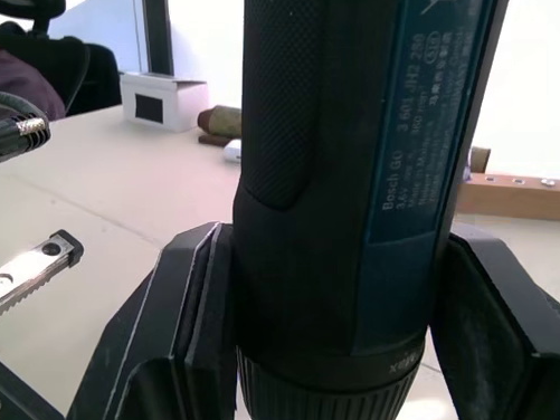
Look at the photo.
> Hey, which is nearer the camera, the spot at (x=487, y=175) or the spot at (x=266, y=26)? Answer in JSON.
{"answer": "spot at (x=266, y=26)"}
> How far is the spot at (x=354, y=341) from where the picture was taken, in m? A rough figure will do. Answer in JSON.
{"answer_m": 0.07}
> Camera-to-spot at (x=400, y=354) range, in m? A rough figure will do. Answer in JSON.
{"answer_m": 0.07}
> Depth-wise, which is further back, the spot at (x=193, y=83) or the spot at (x=39, y=419)? Answer in JSON.
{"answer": "spot at (x=193, y=83)"}
> How far is the spot at (x=501, y=222) from where the picture was taken, in m? A rough figure will do. Answer in JSON.
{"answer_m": 0.41}
